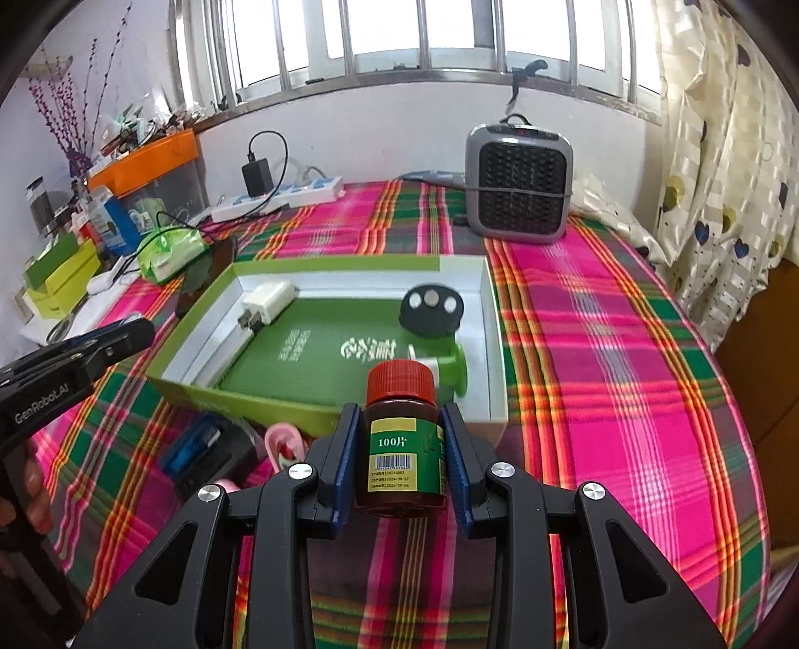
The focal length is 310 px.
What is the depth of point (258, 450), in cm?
15.4
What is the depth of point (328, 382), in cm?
19.9
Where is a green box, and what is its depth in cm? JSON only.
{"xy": [387, 275], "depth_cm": 25.5}
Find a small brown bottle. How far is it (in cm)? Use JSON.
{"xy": [400, 479], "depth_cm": 8.5}
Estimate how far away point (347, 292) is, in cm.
26.7
